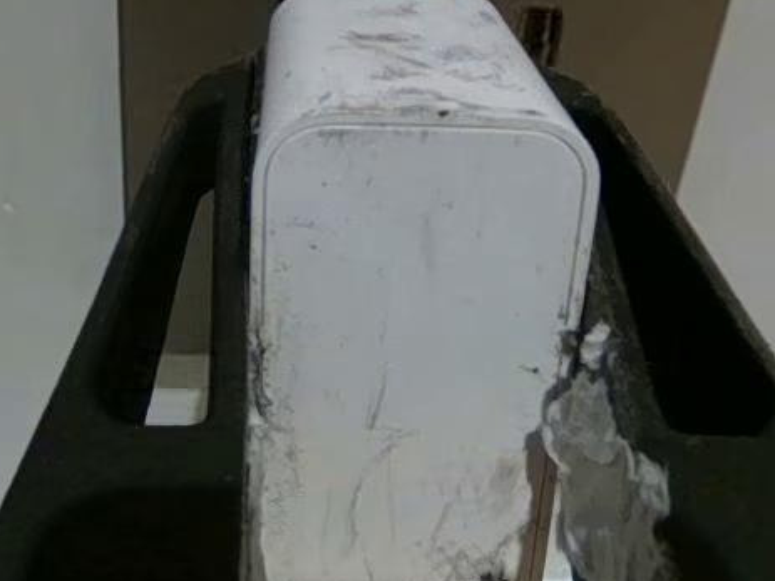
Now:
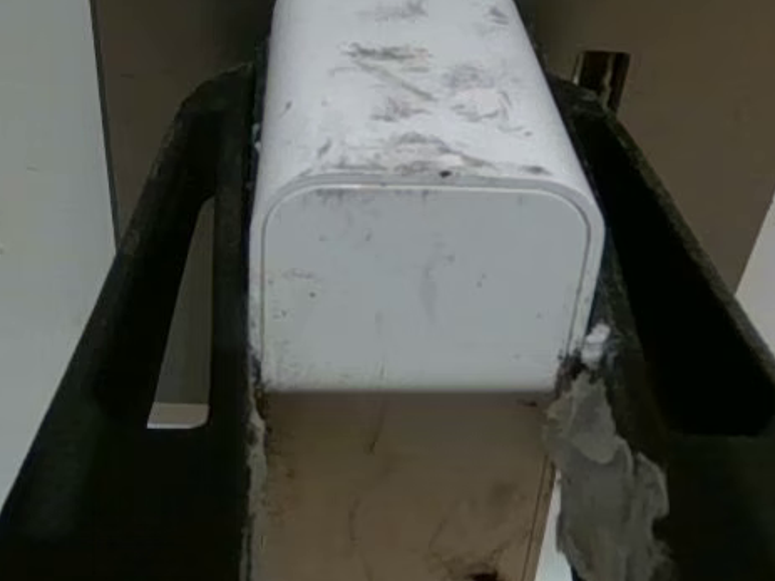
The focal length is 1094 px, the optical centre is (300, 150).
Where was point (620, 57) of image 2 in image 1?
[555, 14]
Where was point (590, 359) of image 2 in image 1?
on the gripper
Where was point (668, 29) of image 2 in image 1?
out of view
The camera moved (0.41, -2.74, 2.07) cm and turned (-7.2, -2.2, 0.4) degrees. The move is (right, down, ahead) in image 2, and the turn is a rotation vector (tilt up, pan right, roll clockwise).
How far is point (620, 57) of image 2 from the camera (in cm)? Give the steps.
Same point in image 1: (555, 14)
Lens distortion: small
Without the rotation = (555, 14) rotated by (7.2, 2.2, -0.4) degrees = (605, -133)
Shift in y = -133 - 57 = -190 px
Pixels from centre = -133 - 150 = -283 px
Depth = (focal length * move down - pixels from centre * move ahead) / shift = (1094 * (-2.74) - (-283) * 2.07) / (-190) = (-2997.56 - (-585.81)) / (-190) = -2411.75 / (-190) = 12.7 cm
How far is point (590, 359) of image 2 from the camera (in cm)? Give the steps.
Same point in image 1: it moves with the camera, so can't triangulate
Estimated depth ≈ 9.8 cm
